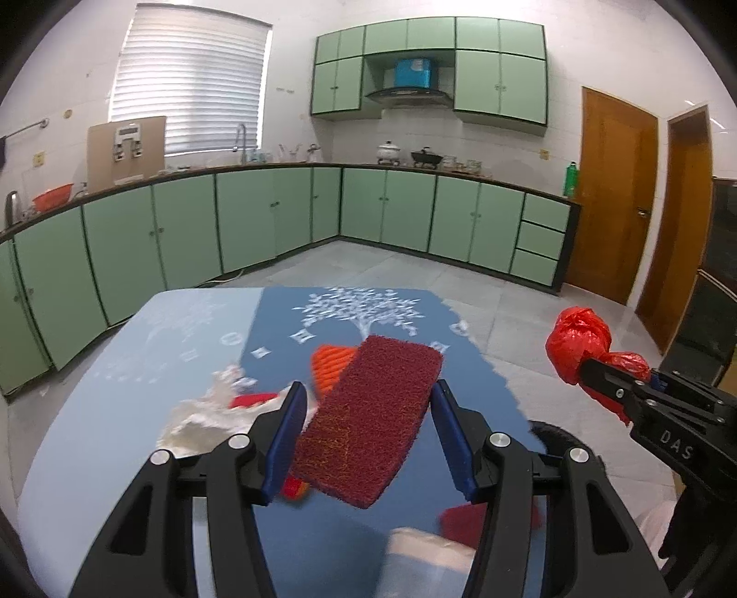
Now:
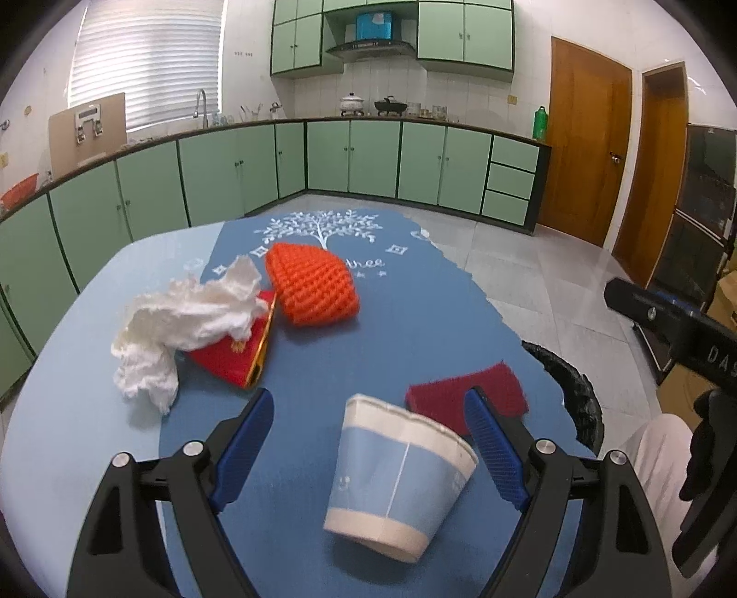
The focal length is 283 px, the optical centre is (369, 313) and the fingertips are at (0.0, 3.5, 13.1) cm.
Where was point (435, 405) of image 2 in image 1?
[465, 528]
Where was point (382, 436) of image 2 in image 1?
[420, 561]
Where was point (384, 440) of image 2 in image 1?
[421, 564]
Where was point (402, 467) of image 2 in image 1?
[434, 586]
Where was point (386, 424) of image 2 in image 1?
[424, 551]
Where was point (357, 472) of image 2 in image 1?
[398, 592]
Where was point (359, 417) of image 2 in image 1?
[403, 548]
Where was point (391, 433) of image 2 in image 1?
[428, 558]
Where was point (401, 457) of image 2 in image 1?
[434, 578]
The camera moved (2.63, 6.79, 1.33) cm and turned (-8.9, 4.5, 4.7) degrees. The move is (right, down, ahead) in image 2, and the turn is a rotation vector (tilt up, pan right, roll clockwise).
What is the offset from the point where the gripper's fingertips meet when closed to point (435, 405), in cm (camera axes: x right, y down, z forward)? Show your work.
Match in image 1: (465, 528)
Lens distortion: too large to triangulate
Depth ≈ 17.1 cm
Right of the camera ≈ 4.3 cm
Down from the camera ≈ 5.9 cm
Offset = (right, down, depth) − fingertips = (4.3, 5.9, 17.1) − (0.0, 3.5, 13.1) = (4.3, 2.4, 4.0) cm
Would the fingertips close on that exact spot? no
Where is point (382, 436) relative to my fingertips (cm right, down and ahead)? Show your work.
Match in image 1: (420, 561)
Lens distortion: too large to triangulate
Depth ≈ 13.1 cm
Right of the camera ≈ 0.6 cm
Down from the camera ≈ 6.1 cm
Offset = (right, down, depth) − fingertips = (0.6, 6.1, 13.1) − (0.0, 3.5, 13.1) = (0.6, 2.6, 0.0) cm
Would the fingertips close on that exact spot? no
